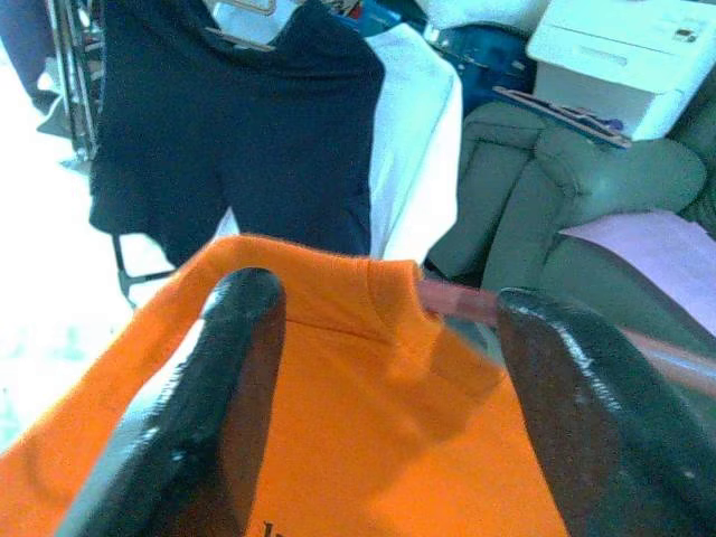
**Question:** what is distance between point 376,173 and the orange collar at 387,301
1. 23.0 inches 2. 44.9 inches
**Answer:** 1. 23.0 inches

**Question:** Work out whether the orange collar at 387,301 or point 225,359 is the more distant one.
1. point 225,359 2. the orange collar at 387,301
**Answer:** 2. the orange collar at 387,301

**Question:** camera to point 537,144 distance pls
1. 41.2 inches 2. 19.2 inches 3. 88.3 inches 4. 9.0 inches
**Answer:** 1. 41.2 inches

